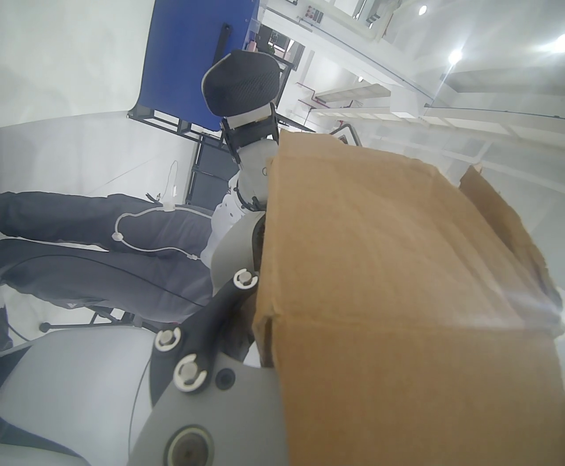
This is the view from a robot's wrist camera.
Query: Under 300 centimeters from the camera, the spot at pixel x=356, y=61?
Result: no
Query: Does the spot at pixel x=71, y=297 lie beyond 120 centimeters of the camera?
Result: no
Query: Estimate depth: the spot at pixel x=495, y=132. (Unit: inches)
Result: about 155.5 inches
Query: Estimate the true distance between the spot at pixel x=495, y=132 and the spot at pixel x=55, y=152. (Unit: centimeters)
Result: about 661.7 centimeters
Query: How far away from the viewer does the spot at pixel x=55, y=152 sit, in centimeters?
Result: about 105.7 centimeters
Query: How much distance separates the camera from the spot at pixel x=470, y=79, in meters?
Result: about 4.275 meters
